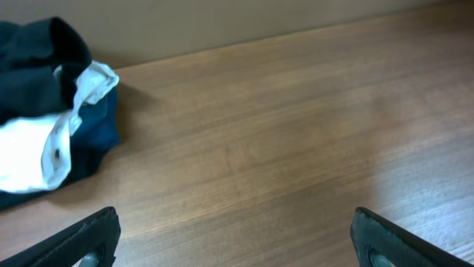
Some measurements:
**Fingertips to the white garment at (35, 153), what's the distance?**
Approximately 29.5 cm.

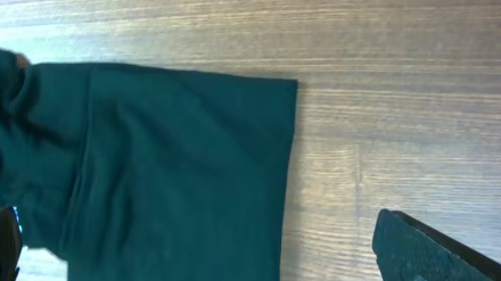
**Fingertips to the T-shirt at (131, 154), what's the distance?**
Approximately 24.0 cm.

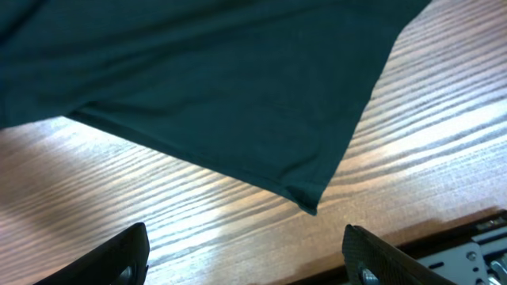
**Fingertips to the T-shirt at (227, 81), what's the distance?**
Approximately 17.3 cm.

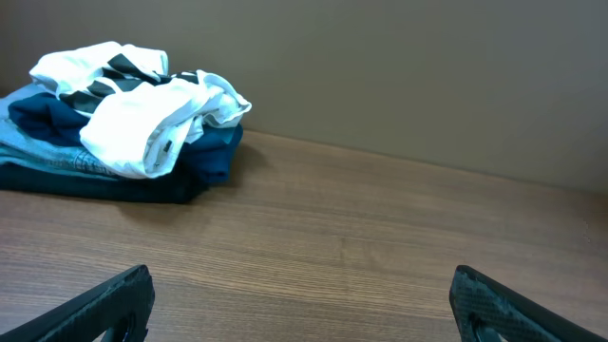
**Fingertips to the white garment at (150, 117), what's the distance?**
Approximately 30.2 cm.

